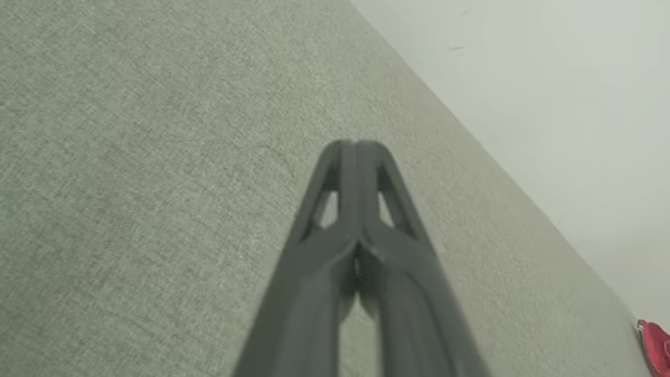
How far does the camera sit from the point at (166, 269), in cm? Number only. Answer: 18.3
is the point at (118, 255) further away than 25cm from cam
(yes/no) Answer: no
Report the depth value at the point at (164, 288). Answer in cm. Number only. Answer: 18.1
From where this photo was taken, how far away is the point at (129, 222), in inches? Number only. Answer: 7.1
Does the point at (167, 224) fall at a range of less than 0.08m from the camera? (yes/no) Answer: no
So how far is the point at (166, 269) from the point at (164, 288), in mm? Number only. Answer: 6
